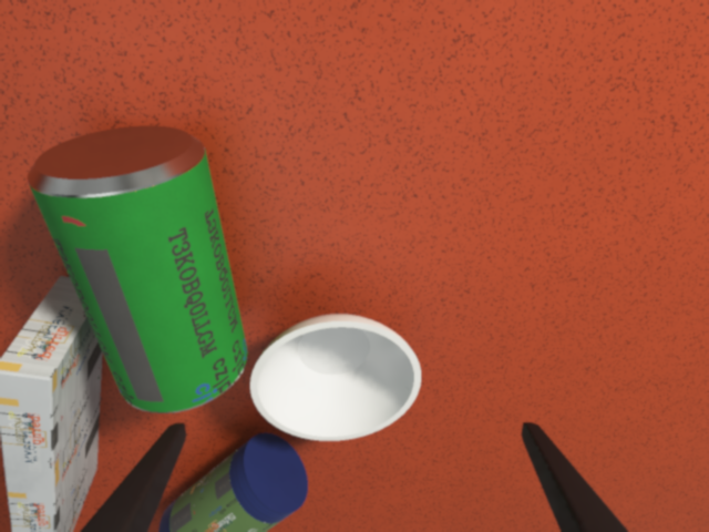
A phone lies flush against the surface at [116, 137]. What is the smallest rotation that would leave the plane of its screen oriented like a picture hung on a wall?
0°
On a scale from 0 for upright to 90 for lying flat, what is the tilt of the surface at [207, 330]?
44°
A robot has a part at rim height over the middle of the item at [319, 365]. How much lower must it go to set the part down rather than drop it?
0.030 m
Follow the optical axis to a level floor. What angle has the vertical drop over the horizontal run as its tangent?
56°
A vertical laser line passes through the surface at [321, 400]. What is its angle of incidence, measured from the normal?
49°
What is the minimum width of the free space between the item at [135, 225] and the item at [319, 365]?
0.005 m
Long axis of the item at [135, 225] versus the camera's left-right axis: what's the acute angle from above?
88°
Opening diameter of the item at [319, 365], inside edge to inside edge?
0.088 m
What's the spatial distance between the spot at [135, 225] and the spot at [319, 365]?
0.160 m
